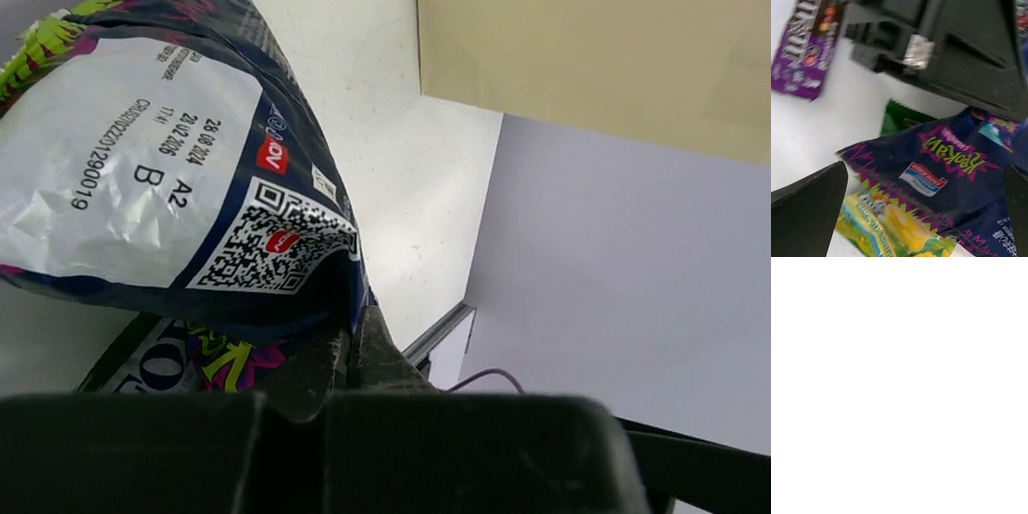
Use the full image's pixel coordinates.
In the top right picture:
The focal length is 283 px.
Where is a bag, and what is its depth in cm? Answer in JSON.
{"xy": [993, 171], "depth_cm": 17.2}
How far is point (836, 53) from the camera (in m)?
0.29
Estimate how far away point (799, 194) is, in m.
0.10
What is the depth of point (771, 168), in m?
0.30
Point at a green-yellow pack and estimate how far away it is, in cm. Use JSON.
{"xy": [900, 236], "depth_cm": 25.9}
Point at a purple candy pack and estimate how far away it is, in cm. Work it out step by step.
Pixel: (803, 42)
Endpoints: (783, 33), (834, 52)
Span in pixels = sqrt((834 - 783)^2 + (52 - 33)^2) = 54 px
Actual span: about 5.4 cm
Depth = focal length * actual span / span in pixels = 283 * 5.4 / 54 = 28.3 cm
